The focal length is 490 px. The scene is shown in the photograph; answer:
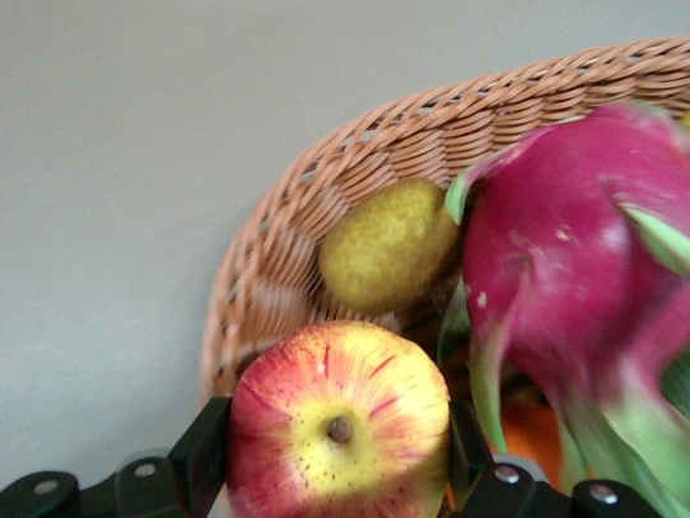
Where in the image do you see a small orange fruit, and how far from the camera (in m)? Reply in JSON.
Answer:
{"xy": [537, 431], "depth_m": 0.185}

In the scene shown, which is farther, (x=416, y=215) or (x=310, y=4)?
(x=310, y=4)

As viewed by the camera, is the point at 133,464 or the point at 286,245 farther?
the point at 286,245

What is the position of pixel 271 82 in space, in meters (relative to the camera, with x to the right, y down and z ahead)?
(-0.041, -0.097, 0.271)

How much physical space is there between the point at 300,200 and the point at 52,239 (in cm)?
15.0

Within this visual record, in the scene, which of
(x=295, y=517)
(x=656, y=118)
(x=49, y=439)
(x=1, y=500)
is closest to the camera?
(x=1, y=500)

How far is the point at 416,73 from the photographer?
0.272m

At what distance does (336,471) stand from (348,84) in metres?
0.209

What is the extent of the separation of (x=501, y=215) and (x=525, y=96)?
61 mm

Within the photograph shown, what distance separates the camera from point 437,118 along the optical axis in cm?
20.3

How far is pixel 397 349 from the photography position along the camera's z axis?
13.7cm

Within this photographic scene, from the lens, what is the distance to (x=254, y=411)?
0.134 m

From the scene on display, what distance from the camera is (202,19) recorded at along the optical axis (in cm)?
27.4

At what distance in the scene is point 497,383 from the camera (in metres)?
0.165

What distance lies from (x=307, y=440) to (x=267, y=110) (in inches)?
7.60

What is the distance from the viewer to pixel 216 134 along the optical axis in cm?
26.9

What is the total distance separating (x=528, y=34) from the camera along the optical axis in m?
0.273

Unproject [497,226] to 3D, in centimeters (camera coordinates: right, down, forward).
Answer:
(5.8, -1.2, 18.3)
